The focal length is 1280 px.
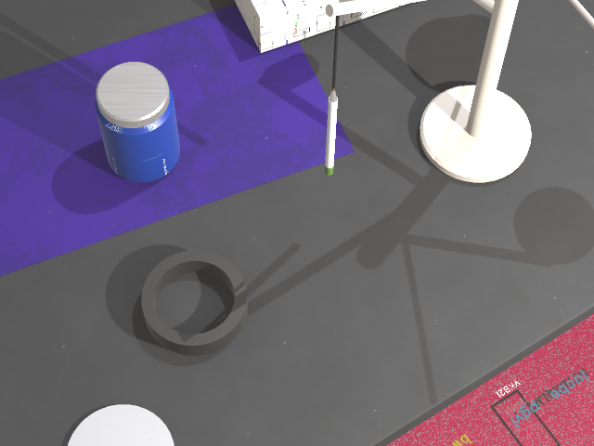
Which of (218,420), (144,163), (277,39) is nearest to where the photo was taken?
(218,420)

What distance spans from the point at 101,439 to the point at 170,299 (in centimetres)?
15.2

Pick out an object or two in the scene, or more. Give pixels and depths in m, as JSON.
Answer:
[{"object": "jar", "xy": [137, 122], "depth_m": 1.187}]

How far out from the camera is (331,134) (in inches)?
44.19

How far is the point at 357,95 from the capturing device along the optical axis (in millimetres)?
1337

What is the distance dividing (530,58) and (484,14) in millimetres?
73

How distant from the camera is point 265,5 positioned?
1.316 m

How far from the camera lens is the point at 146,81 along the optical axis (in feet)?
3.954

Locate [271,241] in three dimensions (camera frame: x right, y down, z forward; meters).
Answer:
(-0.025, 0.018, 1.253)

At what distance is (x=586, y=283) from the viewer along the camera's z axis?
123.3 centimetres

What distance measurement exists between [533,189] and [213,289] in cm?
33.7

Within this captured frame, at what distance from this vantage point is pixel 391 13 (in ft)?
4.556

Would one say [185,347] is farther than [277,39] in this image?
No

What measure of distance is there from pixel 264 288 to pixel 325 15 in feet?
1.029

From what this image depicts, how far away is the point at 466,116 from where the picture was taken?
1.308 m

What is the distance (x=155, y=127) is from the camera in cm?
120.3

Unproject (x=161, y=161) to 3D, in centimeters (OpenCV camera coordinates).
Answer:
(-13.3, -6.1, 125.6)

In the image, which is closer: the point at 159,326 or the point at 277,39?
the point at 159,326
